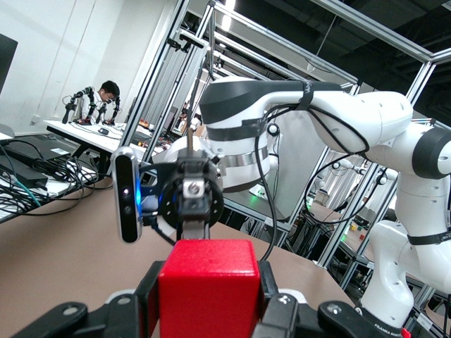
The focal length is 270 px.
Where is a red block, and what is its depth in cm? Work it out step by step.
Location: (208, 278)
Endpoints: (158, 289), (259, 289)
Size in pixels = 259 - 158 = 101 px
Actual size: about 4.9 cm
Distance from the camera = focal length * actual size / size in pixels = 270 * 4.9 / 101 = 13.1 cm
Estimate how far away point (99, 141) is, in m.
1.91
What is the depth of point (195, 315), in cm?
13.4
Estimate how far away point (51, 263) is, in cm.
60.5
